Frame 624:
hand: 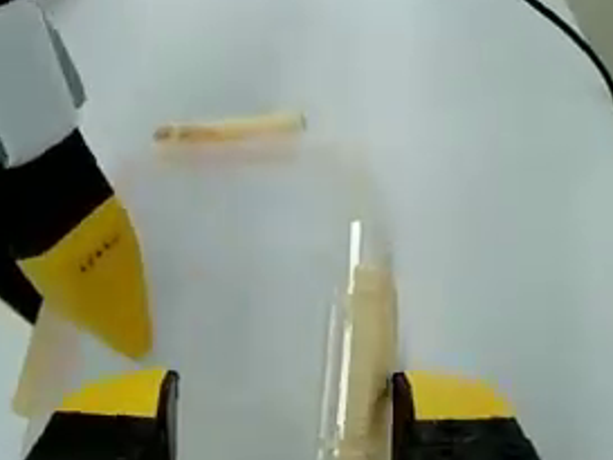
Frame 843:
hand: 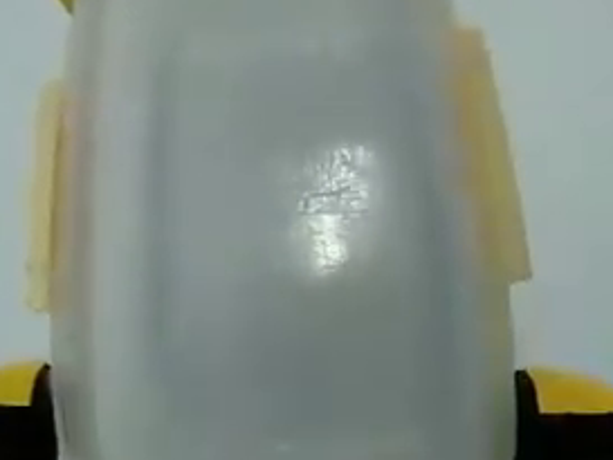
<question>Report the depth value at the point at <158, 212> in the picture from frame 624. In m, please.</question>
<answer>0.26</answer>
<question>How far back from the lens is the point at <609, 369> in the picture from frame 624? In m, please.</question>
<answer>0.16</answer>
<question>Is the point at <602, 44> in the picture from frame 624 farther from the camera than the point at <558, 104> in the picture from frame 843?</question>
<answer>yes</answer>
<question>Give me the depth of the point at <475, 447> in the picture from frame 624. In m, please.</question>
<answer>0.08</answer>
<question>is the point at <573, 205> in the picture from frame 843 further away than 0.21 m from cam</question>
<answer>no</answer>
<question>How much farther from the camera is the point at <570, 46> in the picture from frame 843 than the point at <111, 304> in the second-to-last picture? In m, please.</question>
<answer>0.06</answer>
